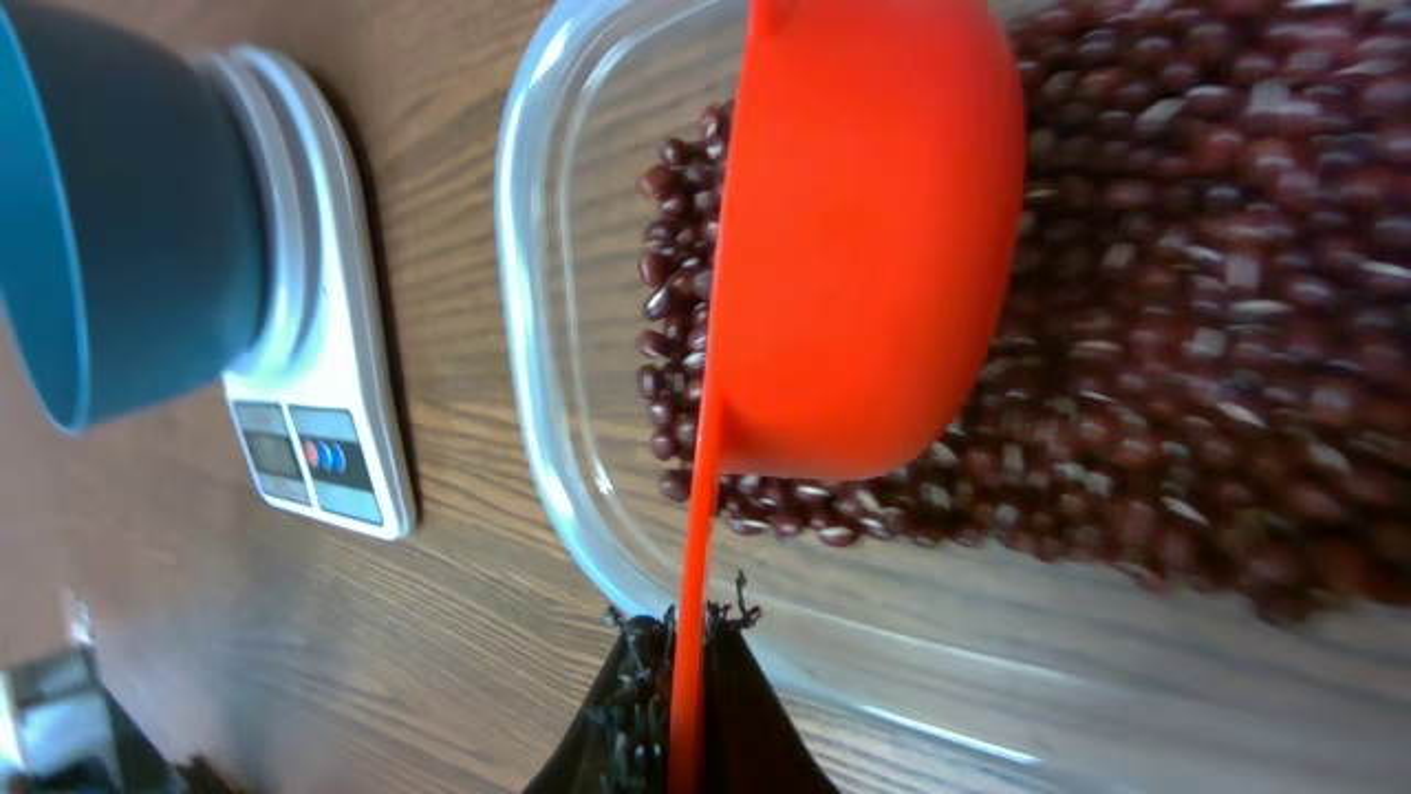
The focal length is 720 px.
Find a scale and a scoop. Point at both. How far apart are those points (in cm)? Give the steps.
Scale: at (305, 384), depth ≈ 32.2 cm
Scoop: at (874, 184), depth ≈ 8.7 cm
Difference across the image ≈ 20.0 cm
Depth difference = 32.2 - 8.7 = 23.5 cm
Straight-line distance = √(difference across the image² + depth difference²) = √(20.0² + 23.5²) = 30.9 cm
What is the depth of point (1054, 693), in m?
0.159
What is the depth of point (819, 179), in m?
0.087
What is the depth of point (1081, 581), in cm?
15.1
